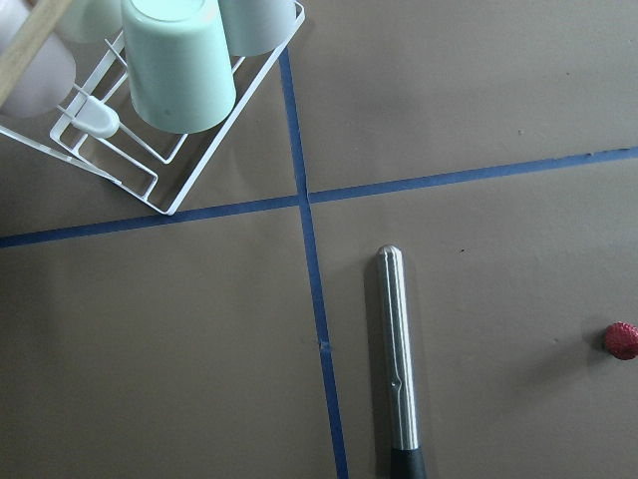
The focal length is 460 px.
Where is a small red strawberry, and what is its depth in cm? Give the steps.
Location: (622, 341)
Edges: (619, 321), (619, 359)
Size in pixels = 359 - 321 = 38 px
Physical size ~ 3.2 cm
Depth = focal length * physical size / size in pixels = 460 * 3.2 / 38 = 38.7 cm
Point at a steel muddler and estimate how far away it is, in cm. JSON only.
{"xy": [399, 360], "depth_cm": 39.6}
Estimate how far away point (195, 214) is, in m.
0.421
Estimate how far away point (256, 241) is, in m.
0.419
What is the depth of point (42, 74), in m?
0.319
